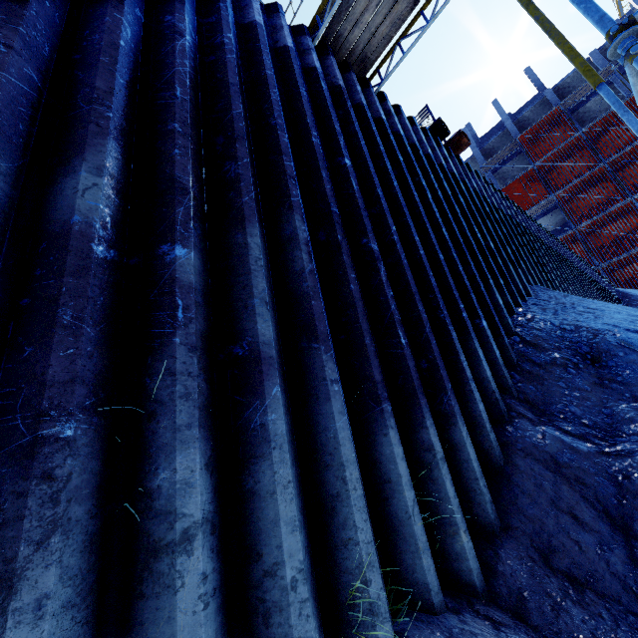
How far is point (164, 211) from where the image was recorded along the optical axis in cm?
207

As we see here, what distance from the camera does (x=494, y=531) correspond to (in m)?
2.63

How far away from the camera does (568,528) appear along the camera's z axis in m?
2.52

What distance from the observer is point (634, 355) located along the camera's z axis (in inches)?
159

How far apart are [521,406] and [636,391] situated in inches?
49.5

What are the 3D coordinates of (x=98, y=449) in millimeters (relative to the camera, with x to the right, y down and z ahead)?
(-960, 566, 1387)

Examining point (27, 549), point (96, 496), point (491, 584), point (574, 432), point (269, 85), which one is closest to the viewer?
point (27, 549)

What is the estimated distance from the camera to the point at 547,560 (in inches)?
94.3

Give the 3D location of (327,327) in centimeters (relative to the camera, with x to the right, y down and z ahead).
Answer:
(7, 7, 250)

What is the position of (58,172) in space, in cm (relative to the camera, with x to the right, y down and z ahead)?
(-148, -83, 181)

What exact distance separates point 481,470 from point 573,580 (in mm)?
960

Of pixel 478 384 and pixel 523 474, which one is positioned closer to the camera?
pixel 523 474

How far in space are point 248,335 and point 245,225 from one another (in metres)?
0.89

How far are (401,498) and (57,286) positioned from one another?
2.38 m

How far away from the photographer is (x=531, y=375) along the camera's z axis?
14.0 feet

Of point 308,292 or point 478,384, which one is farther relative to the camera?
point 478,384

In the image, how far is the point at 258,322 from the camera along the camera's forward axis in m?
2.08

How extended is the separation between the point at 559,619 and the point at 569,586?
27 cm

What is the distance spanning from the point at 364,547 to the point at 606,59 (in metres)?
48.3

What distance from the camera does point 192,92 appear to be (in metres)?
2.80

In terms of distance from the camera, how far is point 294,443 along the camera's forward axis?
2002 mm

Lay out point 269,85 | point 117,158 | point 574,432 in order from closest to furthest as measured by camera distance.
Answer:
point 117,158, point 574,432, point 269,85
